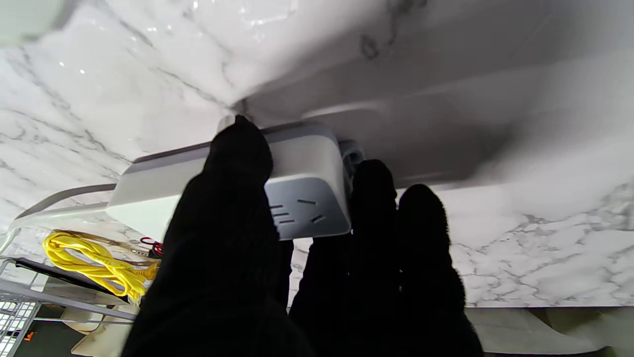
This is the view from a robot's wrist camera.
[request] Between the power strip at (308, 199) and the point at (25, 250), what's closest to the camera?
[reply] The power strip at (308, 199)
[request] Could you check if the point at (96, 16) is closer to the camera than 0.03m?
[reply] No
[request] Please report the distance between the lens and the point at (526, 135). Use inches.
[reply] 4.3in
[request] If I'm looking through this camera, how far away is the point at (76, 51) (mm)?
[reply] 89mm
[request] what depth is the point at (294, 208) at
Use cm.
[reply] 11.7cm
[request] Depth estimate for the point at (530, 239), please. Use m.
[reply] 0.189m
